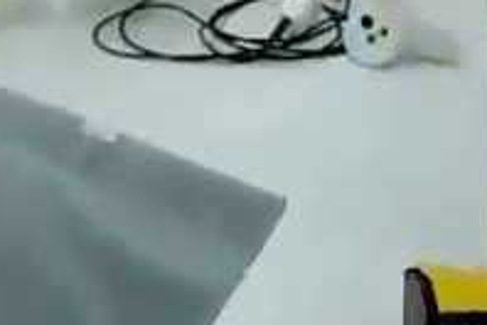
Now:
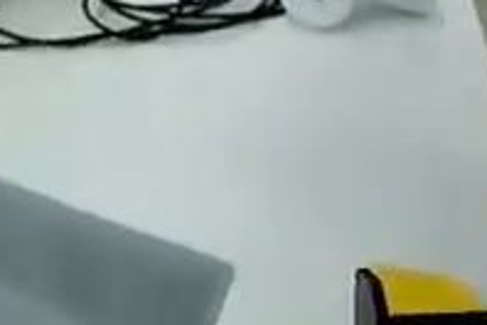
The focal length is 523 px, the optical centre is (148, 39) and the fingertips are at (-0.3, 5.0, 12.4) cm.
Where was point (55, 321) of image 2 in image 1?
[163, 222]
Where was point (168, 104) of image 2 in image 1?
[257, 107]
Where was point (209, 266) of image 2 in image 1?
[270, 198]
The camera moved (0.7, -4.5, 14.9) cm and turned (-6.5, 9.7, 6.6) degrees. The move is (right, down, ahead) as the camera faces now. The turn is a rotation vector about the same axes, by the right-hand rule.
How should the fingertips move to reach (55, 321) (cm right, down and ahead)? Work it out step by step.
Same point in image 1: (163, 222)
Lens distortion: too large to triangulate
Estimated depth ≈ 22.7 cm
Right of the camera ≈ -4.5 cm
Down from the camera ≈ 13.8 cm
Offset = (right, down, depth) − fingertips = (-4.5, 13.8, 22.7) − (-0.3, 5.0, 12.4) = (-4.2, 8.8, 10.3) cm
If I closed now, would that point be between the fingertips? no
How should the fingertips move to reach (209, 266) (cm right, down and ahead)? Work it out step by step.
Same point in image 1: (270, 198)
Lens distortion: large, but it mostly cancels out here
With the camera's turn undone = (270, 198) rotated by (6.5, -9.7, -6.6) degrees = (191, 123)
Disparity in y = 123 − 266 = -143 px
Pixels from centre = 123 − 39 = 84 px
Depth = (focal length × move down − pixels from centre × move ahead) / disparity = (523 × (-4.5) − 84 × 14.9) / (-143) = (-2353.5 − 1251.6) / (-143) = -3605.1 / (-143) = 25.2 cm
Right of the camera ≈ 3.2 cm
Down from the camera ≈ 11.8 cm
Offset = (right, down, depth) − fingertips = (3.2, 11.8, 25.2) − (-0.3, 5.0, 12.4) = (3.5, 6.8, 12.8) cm
If I closed now, would that point be between the fingertips? no
